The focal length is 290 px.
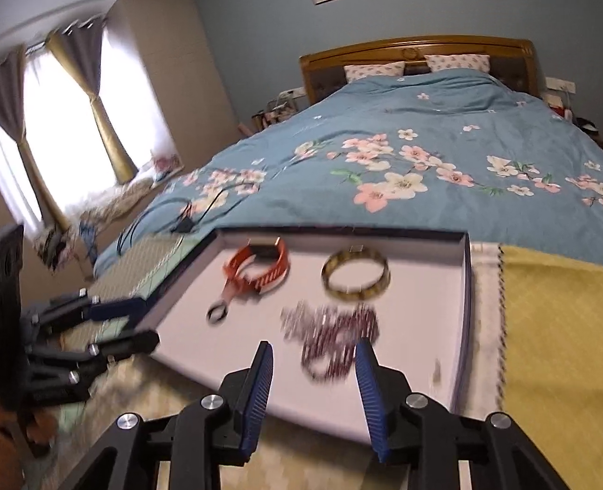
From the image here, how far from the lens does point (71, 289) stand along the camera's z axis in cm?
155.8

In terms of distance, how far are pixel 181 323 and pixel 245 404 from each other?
0.761ft

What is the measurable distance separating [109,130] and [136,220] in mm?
1741

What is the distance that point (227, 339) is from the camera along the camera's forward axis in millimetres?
241

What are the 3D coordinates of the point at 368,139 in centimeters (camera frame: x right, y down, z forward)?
(18.4, -30.2, 75.8)

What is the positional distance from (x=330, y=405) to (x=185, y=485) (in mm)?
143

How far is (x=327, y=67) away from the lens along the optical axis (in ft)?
6.481

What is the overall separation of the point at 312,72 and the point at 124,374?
2429 mm

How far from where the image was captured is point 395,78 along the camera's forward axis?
159.8 cm

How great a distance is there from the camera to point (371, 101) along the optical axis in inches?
53.01

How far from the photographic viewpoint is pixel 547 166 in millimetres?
533

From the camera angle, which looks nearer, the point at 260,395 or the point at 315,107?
the point at 260,395

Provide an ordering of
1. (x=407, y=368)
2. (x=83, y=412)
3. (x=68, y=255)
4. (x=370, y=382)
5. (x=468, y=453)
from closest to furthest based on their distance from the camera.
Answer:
(x=468, y=453) < (x=370, y=382) < (x=407, y=368) < (x=83, y=412) < (x=68, y=255)

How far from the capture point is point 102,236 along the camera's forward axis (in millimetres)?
1797

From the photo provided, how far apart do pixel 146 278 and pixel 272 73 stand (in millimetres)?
2545

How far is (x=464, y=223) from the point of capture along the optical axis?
390 mm

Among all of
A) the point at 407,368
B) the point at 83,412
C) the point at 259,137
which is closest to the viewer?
the point at 407,368

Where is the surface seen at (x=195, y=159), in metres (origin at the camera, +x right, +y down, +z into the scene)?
(-0.991, -0.821, 2.487)

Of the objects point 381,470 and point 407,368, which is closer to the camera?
point 381,470

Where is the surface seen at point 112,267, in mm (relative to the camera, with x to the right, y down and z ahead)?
(-364, 32, 466)

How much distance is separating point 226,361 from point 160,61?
2.754 m

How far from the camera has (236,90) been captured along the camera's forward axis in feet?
8.546

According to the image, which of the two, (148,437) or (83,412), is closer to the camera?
(148,437)
